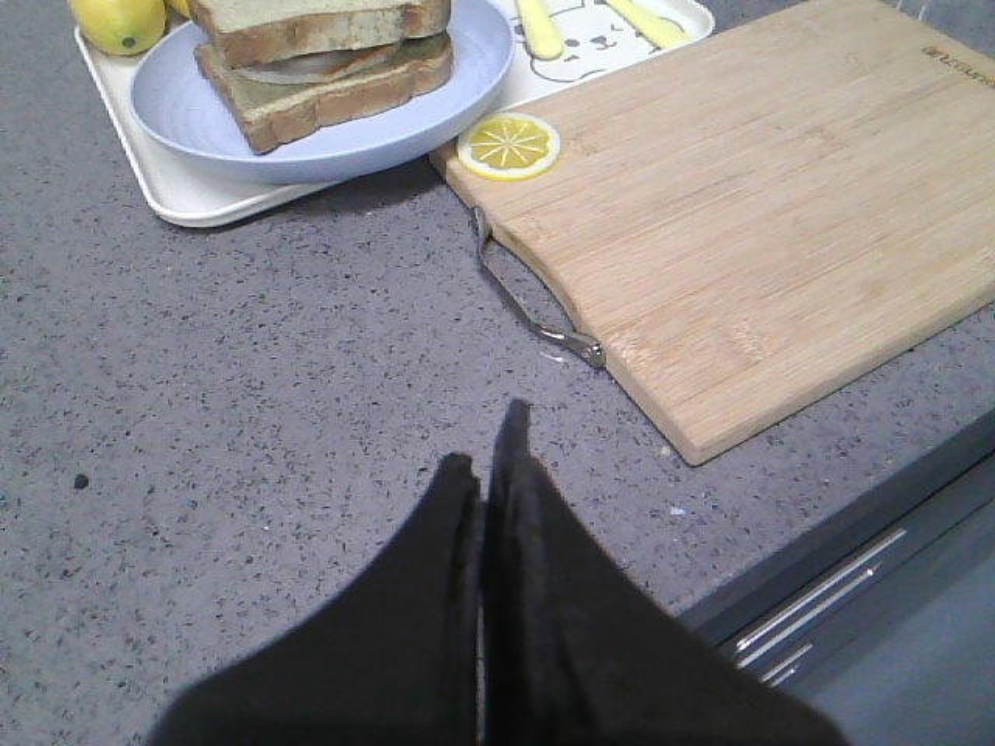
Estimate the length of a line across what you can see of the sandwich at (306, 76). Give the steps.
Real size ≈ 14.6 cm
Opposite edges: (205, 76), (448, 76)
Size in the image = 448 − 205 = 243 px
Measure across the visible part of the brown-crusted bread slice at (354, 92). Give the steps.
Real size ≈ 12.0 cm
Opposite edges: (223, 99), (433, 89)
Size in the image = √((433 − 223)² + (99 − 89)²) = 210 px
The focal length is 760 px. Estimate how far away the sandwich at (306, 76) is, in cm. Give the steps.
Distance = focal length × real size ÷ size in the image = 760 × 14.6 ÷ 243 = 45.7 cm
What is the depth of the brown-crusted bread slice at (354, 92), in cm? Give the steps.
Distance = focal length × real size ÷ size in the image = 760 × 12.0 ÷ 210 = 43.4 cm
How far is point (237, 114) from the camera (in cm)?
42.8
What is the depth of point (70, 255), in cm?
40.2
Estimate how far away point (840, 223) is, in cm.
37.6
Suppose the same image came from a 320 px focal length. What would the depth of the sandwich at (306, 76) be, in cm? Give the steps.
Distance = focal length × real size ÷ size in the image = 320 × 14.6 ÷ 243 = 19.2 cm
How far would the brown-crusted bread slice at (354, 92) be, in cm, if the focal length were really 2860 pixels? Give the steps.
Distance = focal length × real size ÷ size in the image = 2860 × 12.0 ÷ 210 = 163.4 cm
